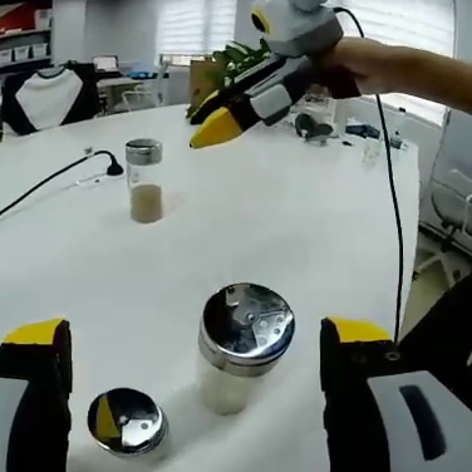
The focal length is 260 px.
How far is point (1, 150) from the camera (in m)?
0.71
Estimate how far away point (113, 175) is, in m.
0.55
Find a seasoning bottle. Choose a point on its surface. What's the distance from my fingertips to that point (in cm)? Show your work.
Where the fingertips would meet: pixel (193, 309), depth ≈ 12.4 cm
Seasoning bottle: pixel (143, 152), depth ≈ 35.5 cm
Ahead = object depth − fingertip depth = 35.5 − 12.4 = 23.1 cm
Right of the fingertips ≈ -7.4 cm
Down from the fingertips ≈ -12.6 cm
Distance = √(ahead² + right² + down²) = √(23.1² + (-7.4)² + (-12.6)²) = 27.3 cm
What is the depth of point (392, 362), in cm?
6.2
